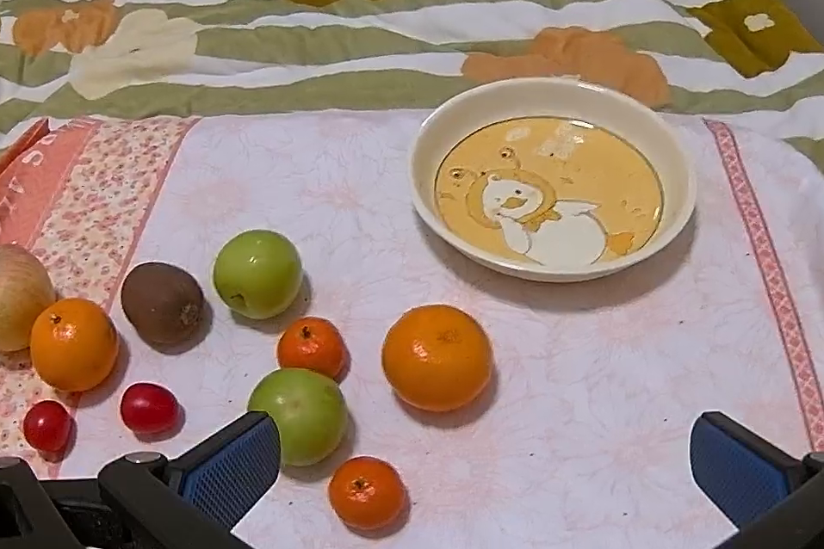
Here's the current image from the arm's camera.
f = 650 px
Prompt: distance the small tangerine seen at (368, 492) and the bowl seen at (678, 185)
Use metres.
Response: About 0.293 m.

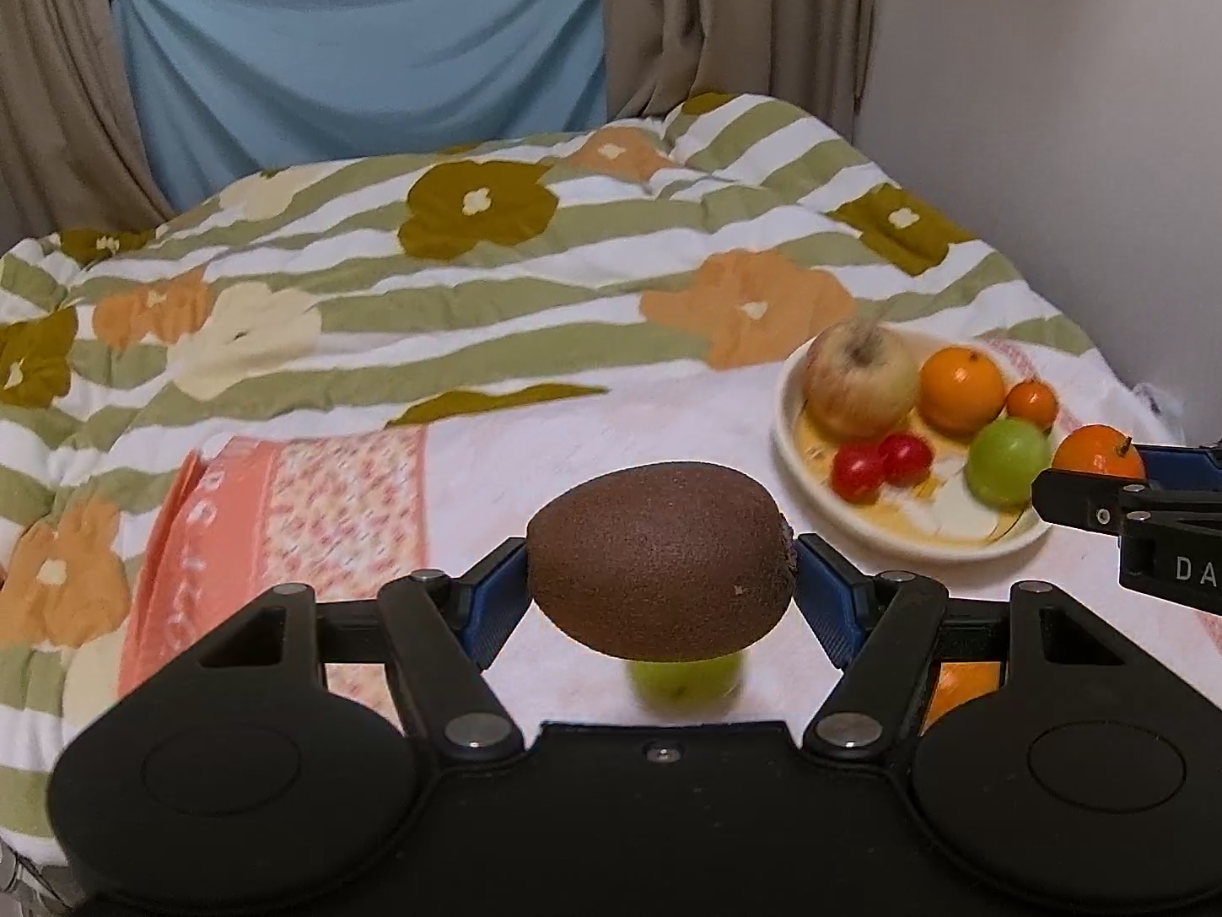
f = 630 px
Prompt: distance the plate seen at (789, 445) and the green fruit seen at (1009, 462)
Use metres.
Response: About 0.134 m.

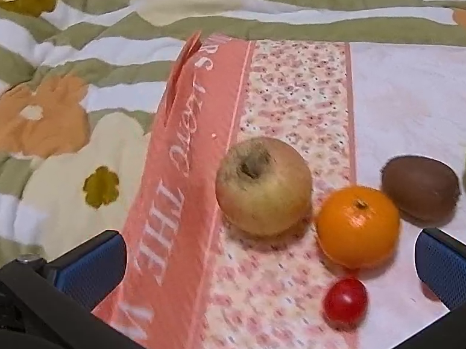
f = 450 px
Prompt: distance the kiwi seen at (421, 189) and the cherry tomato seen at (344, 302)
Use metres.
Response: About 0.106 m.

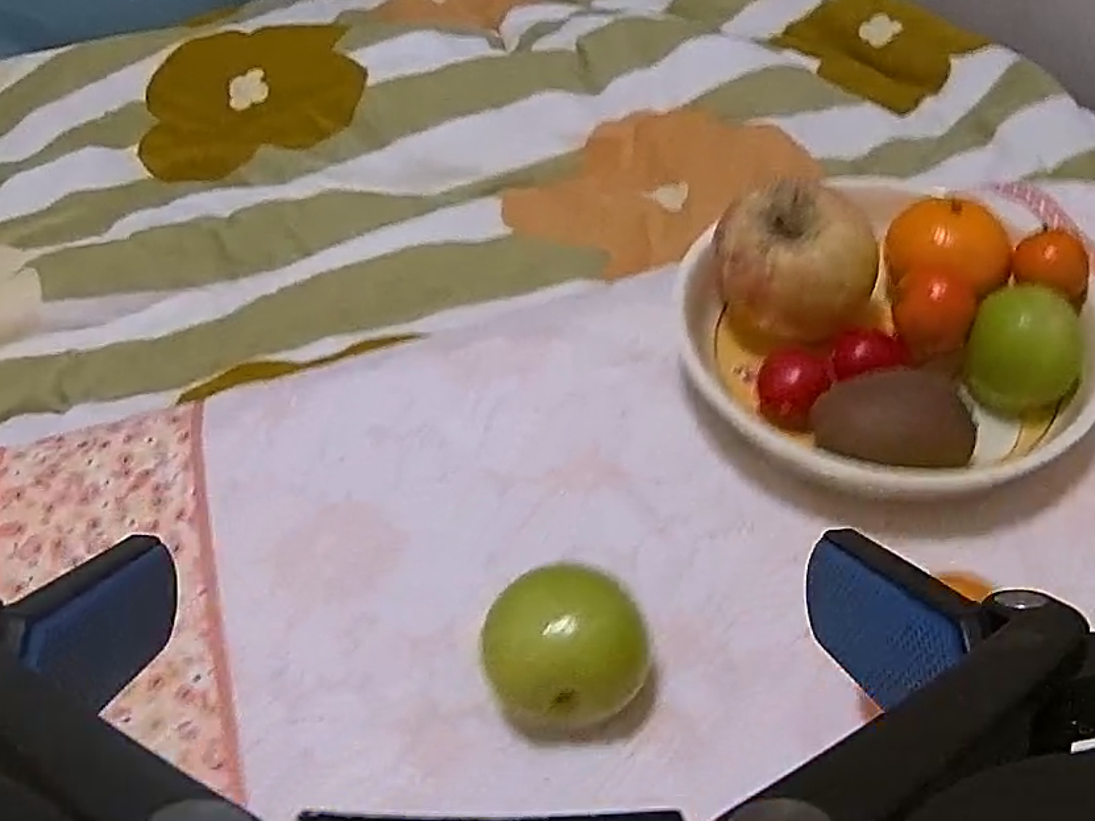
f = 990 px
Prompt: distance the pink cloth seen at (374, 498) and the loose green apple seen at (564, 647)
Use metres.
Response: About 0.135 m.

